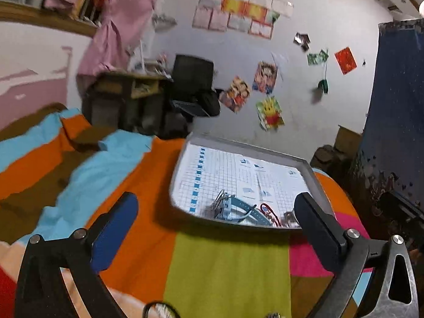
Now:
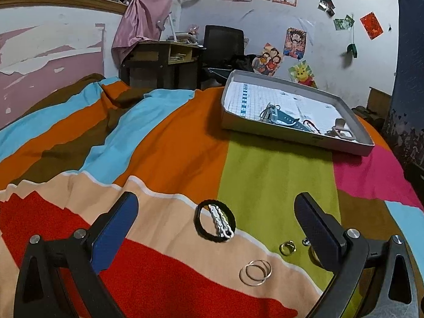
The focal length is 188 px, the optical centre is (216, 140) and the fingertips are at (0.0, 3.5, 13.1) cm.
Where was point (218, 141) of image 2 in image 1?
[165, 232]
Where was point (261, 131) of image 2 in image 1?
[212, 224]
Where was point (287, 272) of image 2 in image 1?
out of view
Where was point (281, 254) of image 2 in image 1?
out of view
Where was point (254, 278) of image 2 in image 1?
out of view
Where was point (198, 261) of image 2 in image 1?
out of view
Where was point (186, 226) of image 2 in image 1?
out of view
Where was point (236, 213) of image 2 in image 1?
[182, 314]
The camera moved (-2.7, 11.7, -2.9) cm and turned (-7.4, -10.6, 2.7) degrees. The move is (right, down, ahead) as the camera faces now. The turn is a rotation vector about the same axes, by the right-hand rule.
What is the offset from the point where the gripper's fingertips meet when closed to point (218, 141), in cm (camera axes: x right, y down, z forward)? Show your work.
In image 1: (165, 232)
Lens distortion: too large to triangulate
Estimated depth: about 33.2 cm
Right of the camera = (x - centre x) * depth / focal length = (218 - 216) * 33.2 / 188 = 0.4 cm
Down from the camera = (y - centre y) * depth / focal length = (141 - 140) * 33.2 / 188 = 0.2 cm
Offset = (right, down, depth) - fingertips = (0.4, 0.2, 33.2) - (0.0, 3.5, 13.1) = (0.4, -3.3, 20.1) cm
Between the fingers? no
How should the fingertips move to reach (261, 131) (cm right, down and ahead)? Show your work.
In image 1: (212, 224)
Lens distortion: too large to triangulate
Estimated depth: about 32.8 cm
Right of the camera: about 8.1 cm
Down from the camera: about -1.5 cm
Offset = (right, down, depth) - fingertips = (8.1, -1.5, 32.8) - (0.0, 3.5, 13.1) = (8.1, -5.0, 19.7) cm
Between the fingers? no
